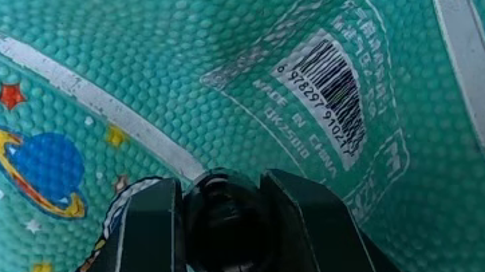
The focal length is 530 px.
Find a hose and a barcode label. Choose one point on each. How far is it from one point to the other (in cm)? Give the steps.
Hose: at (231, 231), depth ≈ 9.0 cm
Barcode label: at (324, 117), depth ≈ 10.7 cm
Gap in the image plane ≈ 3.0 cm
Depth gap = 10.7 − 9.0 = 1.7 cm
Straight-line distance = √(gap in the image plane² + depth gap²) = √(3.0² + 1.7²) = 3.4 cm
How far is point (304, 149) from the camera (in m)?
0.11
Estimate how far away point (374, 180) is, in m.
0.10
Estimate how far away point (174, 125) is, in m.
0.11
